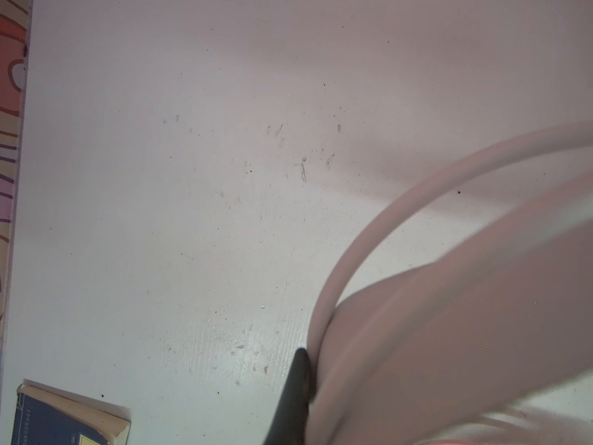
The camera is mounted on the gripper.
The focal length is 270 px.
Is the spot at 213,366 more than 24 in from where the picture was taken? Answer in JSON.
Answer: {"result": false}
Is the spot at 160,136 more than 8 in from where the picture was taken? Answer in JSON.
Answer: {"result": true}
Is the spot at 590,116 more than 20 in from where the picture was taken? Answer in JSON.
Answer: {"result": false}
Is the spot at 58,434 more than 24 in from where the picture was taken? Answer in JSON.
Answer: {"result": false}
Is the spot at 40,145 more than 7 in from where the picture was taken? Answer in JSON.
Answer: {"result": true}
